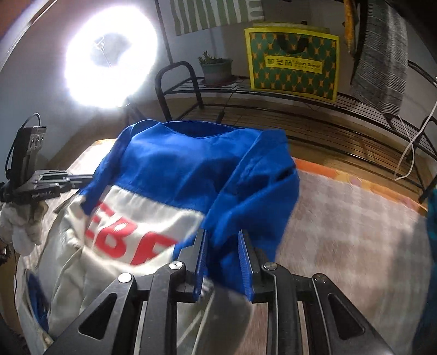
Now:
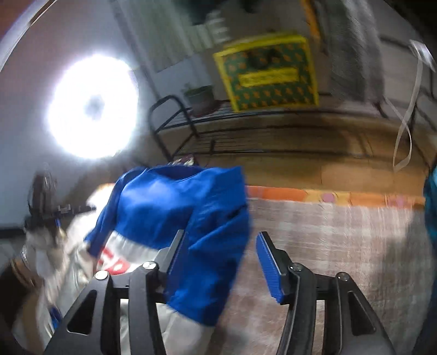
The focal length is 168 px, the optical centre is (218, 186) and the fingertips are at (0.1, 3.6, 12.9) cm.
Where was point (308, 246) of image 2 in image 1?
[341, 220]
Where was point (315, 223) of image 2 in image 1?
[346, 200]
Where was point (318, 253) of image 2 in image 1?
[350, 227]
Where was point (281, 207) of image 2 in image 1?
[316, 180]
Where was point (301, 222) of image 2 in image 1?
[335, 197]
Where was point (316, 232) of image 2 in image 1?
[347, 209]
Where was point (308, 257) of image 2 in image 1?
[341, 229]
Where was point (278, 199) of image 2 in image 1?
[312, 172]
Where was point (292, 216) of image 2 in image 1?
[326, 190]
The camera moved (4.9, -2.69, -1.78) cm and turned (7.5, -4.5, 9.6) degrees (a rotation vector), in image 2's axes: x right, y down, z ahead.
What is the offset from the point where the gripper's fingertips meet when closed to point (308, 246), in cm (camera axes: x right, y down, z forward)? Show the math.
Match in image 1: (341, 220)
Lens distortion: too large to triangulate
Depth ~ 12.7 cm
Right of the camera ~ 8.0 cm
Down from the camera ~ 5.3 cm
Offset = (right, down, depth) - fingertips = (8.0, 5.3, 12.7) - (0.1, 3.6, 12.9) = (7.9, 1.7, -0.2) cm
Between the fingers? no
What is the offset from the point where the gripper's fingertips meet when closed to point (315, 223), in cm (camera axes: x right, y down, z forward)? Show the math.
Match in image 1: (346, 200)
Lens distortion: too large to triangulate
Depth ~ 14.0 cm
Right of the camera ~ 9.3 cm
Down from the camera ~ 3.6 cm
Offset = (right, down, depth) - fingertips = (9.3, 3.6, 14.0) - (0.1, 3.6, 12.9) = (9.2, 0.0, 1.1) cm
Between the fingers? no
